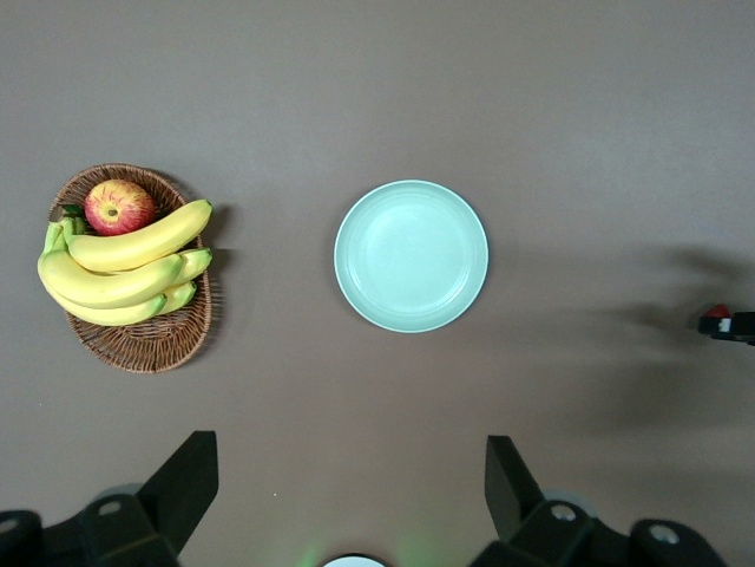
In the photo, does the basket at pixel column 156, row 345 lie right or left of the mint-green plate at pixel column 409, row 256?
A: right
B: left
B
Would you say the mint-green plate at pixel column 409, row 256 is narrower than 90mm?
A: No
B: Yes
A
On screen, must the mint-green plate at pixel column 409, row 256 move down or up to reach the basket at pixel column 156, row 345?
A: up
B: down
B
